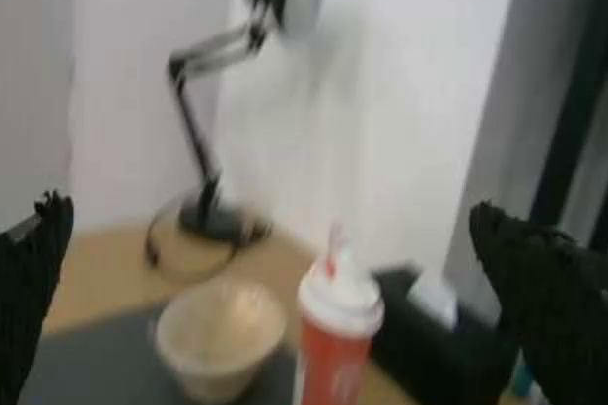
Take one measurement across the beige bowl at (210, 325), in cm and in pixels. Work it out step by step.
Actual size ≈ 15.0 cm
Edges: (180, 295), (256, 371)
Size in the image = √((256 - 180)² + (371 - 295)²) = 107 px
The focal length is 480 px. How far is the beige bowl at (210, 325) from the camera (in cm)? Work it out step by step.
Distance = focal length · actual size / size in the image = 480 · 15.0 / 107 = 67.3 cm
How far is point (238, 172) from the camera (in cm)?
127.4
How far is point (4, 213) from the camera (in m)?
1.253
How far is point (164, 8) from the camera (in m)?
1.274
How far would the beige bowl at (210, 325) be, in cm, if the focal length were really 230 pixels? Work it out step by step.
Distance = focal length · actual size / size in the image = 230 · 15.0 / 107 = 32.2 cm
